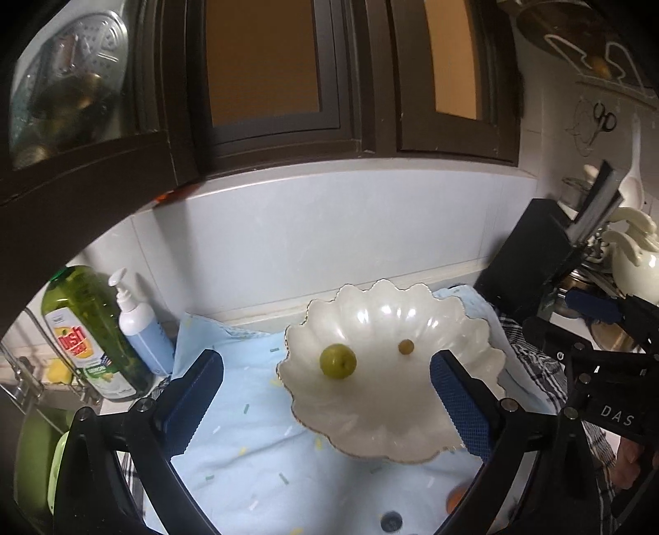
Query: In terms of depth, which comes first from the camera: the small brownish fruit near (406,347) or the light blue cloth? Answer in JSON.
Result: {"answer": "light blue cloth"}
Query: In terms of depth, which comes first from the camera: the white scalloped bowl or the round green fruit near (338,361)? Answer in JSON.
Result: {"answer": "white scalloped bowl"}
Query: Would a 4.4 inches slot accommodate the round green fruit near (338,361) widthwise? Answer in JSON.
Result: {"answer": true}
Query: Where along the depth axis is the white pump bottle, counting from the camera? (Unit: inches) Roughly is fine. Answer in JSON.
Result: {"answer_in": 11}
